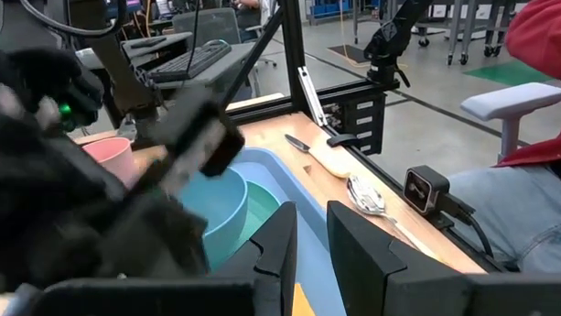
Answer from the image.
Estimate how far the surface at <130, 125> lies from the surface at <411, 70> in the physical scene. (Unit: metres)
=> 3.95
Say the depth of the surface at <130, 125>. (Unit: metres)
=> 0.75
Between the surface at <436, 13> and the surface at <452, 121>, which is at greater depth?
=> surface at <436, 13>
How far do you reckon the surface at <452, 121> is from the surface at <136, 260> (metres)?
=> 2.87
How much distance lies between the surface at <135, 71> and the surface at <388, 156>, point to point (metres)?
=> 1.93
Say the depth of the surface at <135, 71>. (Unit: metres)
=> 0.57
Can you tell me whether the surface at <411, 70> or the surface at <136, 260> is closer to the camera?
=> surface at <136, 260>
